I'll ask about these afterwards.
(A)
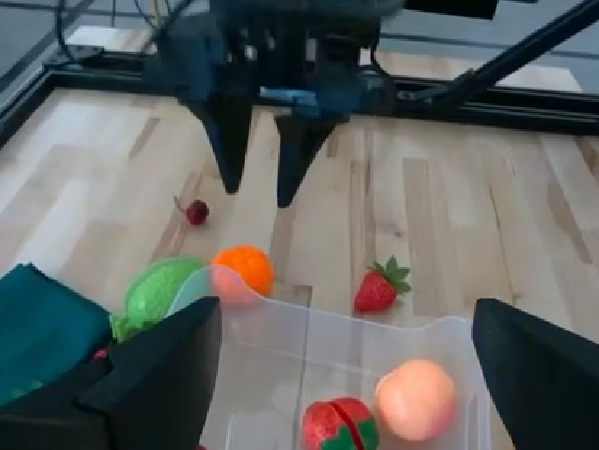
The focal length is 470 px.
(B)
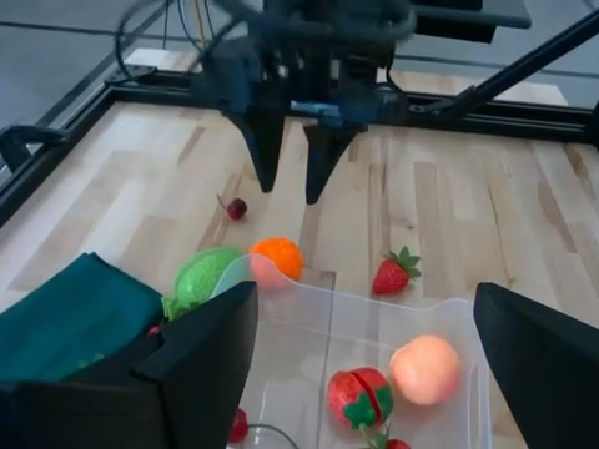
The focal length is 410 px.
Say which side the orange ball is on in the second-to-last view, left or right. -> right
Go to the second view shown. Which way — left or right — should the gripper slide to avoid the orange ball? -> left
